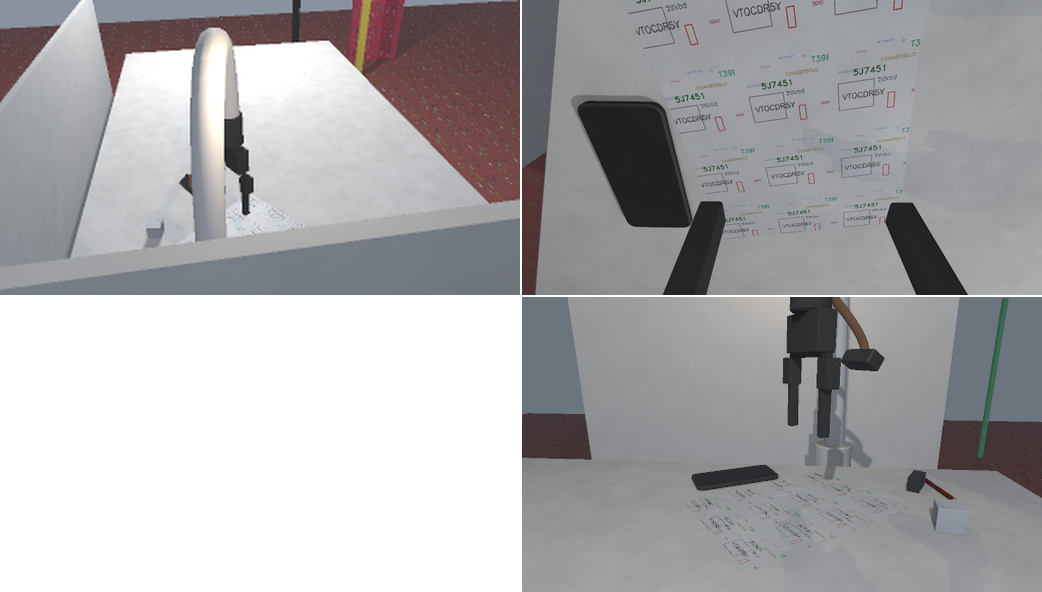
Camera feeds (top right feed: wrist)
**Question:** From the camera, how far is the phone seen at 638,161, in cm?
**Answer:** About 24.4 centimetres.

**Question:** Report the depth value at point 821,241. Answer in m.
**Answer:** Estimated at 0.318 metres.

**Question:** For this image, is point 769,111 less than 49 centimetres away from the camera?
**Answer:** Yes.

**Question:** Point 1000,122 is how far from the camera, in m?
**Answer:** Approximately 0.229 metres.

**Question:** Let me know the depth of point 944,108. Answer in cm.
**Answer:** Around 22.1 centimetres.

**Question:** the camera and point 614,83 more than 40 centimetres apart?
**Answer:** No.

